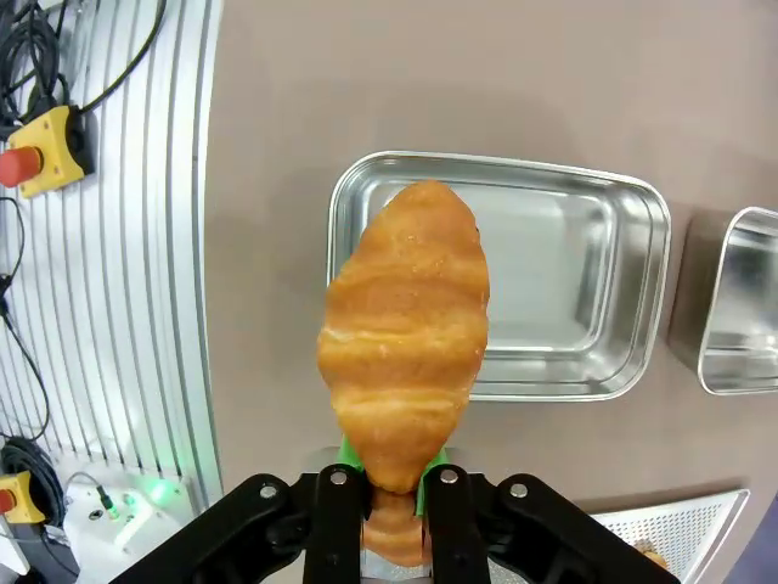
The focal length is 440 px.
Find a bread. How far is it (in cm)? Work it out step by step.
Location: (406, 325)
Edge pixels: (360, 458), (450, 189)
Apparent size = sqrt((450 - 360)^2 + (458 - 189)^2) = 284 px
True size ≈ 7.5 cm
Distance = focal length * true size / apparent size = 440 * 7.5 / 284 = 11.6 cm
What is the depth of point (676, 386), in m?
0.293
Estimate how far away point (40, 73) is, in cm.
33.3
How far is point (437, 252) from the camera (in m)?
0.113
